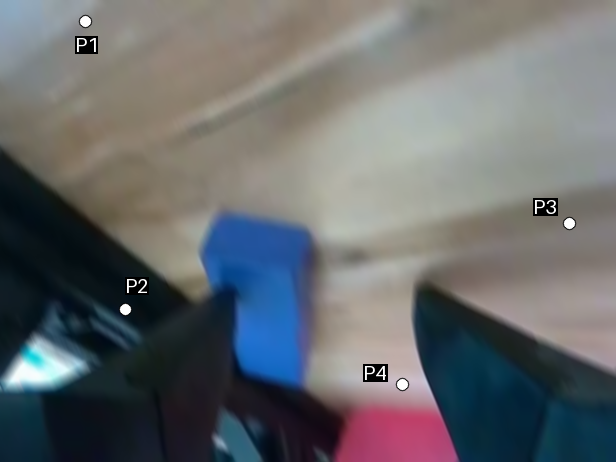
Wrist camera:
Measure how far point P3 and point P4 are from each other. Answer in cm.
They're about 10.3 centimeters apart.
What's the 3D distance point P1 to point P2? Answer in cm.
The distance is about 8.7 centimeters.
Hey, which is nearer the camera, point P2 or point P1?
The closer one is point P1.
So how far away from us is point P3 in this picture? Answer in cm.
7.9 centimeters, roughly.
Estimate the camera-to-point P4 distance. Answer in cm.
I'd say 16.2 centimeters.
